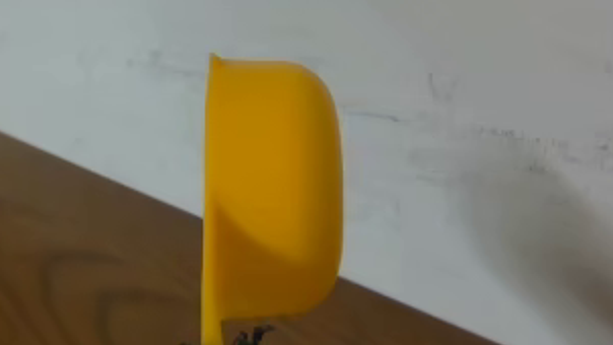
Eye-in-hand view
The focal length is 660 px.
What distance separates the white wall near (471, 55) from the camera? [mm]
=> 283 mm
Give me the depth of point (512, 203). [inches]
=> 12.5 in
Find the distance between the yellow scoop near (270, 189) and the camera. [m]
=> 0.100 m
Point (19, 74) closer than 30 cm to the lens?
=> No
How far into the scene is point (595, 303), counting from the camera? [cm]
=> 32.3 cm
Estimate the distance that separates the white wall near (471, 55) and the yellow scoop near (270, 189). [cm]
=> 20.3 cm
